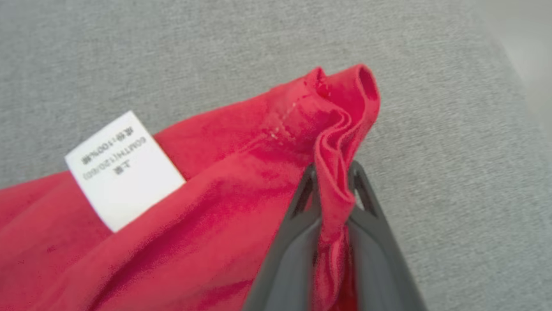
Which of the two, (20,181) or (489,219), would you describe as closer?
(489,219)

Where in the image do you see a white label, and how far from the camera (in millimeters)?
(125,169), 165 millimeters

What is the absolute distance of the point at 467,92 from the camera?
0.169 m

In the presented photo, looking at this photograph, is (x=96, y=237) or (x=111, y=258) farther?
(x=96, y=237)

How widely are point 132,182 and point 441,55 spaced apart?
0.604 feet

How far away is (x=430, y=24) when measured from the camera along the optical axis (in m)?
0.184

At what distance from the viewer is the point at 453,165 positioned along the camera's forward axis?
0.156 m

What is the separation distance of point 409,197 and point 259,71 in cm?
10.5

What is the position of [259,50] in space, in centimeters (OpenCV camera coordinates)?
(-0.9, -6.0, 18.2)

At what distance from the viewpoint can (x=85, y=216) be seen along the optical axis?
163 mm

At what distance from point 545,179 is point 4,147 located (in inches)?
11.25

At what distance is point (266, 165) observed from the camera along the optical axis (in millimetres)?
143

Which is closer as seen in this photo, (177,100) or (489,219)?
(489,219)

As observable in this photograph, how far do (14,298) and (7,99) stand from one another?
4.08 inches

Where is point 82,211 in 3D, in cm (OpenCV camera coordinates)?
(-9.1, 2.7, 16.3)

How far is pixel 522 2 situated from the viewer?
21.27 inches

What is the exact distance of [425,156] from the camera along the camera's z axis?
158 millimetres

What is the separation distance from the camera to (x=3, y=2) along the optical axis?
0.687 ft
